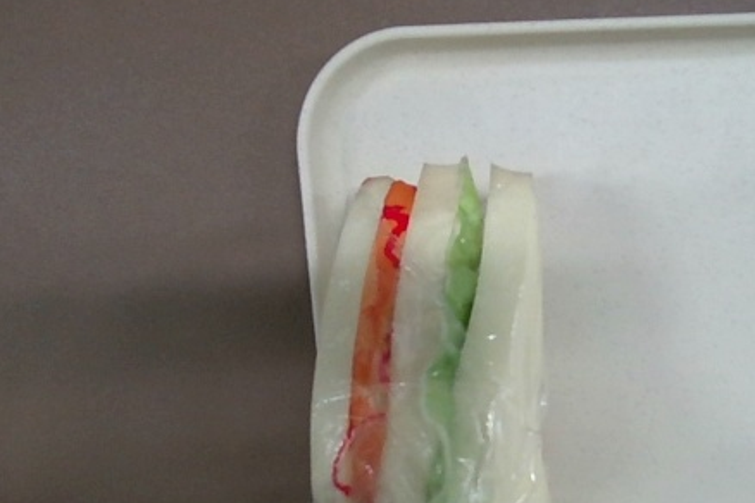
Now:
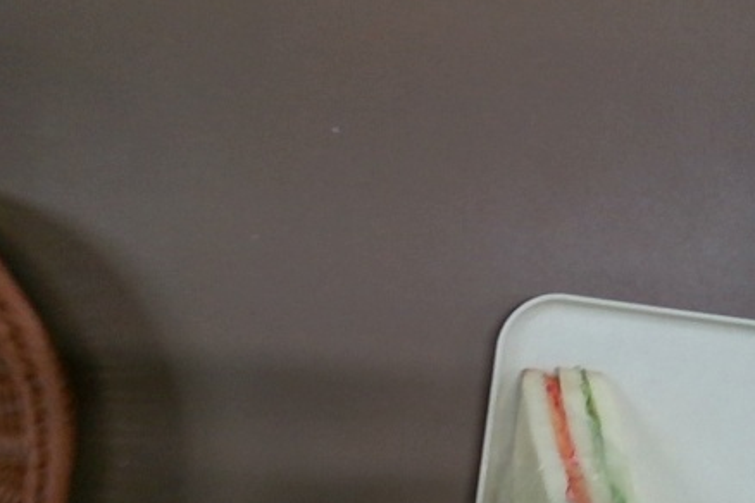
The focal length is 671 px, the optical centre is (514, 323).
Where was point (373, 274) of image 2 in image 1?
[51, 59]
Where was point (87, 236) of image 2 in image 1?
out of view
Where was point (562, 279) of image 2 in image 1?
[404, 5]
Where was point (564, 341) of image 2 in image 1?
[428, 123]
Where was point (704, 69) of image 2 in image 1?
out of view
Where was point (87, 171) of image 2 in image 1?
out of view
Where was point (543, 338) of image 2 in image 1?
[388, 123]
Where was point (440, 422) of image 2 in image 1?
[240, 310]
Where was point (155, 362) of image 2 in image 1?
out of view
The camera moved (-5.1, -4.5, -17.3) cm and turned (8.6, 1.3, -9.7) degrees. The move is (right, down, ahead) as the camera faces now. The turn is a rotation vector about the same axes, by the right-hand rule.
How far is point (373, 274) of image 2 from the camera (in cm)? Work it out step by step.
In image 1: (51, 59)
Lens distortion: small
With the camera's turn undone = (51, 59) rotated by (-8.6, -1.3, 9.7) degrees = (95, 95)
Parallax in x = 95 − 373 = -278 px
Pixels from centre = 95 − 514 = -419 px
Depth = (focal length × move right − pixels from centre × move ahead) / parallax = (671 × (-5.1) − (-419) × (-17.3)) / (-278) = (-3422.1 − 7248.7) / (-278) = -10670.8 / (-278) = 38.4 cm
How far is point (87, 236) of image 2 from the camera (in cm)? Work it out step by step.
In image 1: out of view, so can't triangulate
Depth ≈ 37.8 cm
